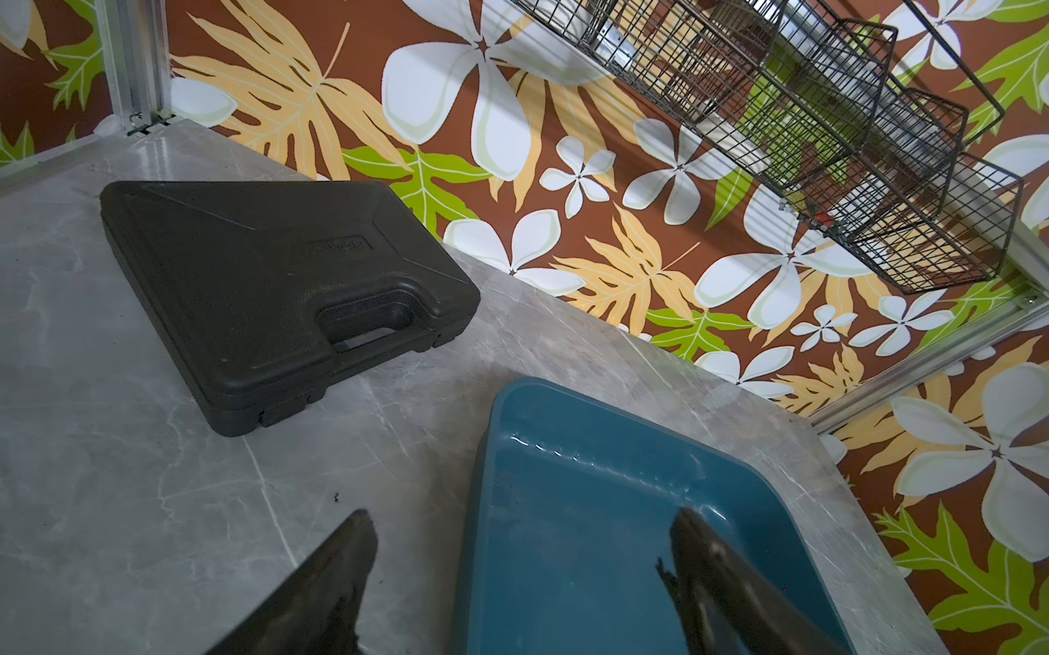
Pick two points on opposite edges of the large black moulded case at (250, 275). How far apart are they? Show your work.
True size ~ 22.8 cm
Edge pixels: (152, 322), (403, 204)
Size in pixels = sqrt((403 - 152)**2 + (322 - 204)**2) = 277 px
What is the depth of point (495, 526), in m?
0.292
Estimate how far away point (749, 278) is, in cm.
57.9
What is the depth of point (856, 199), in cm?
45.4
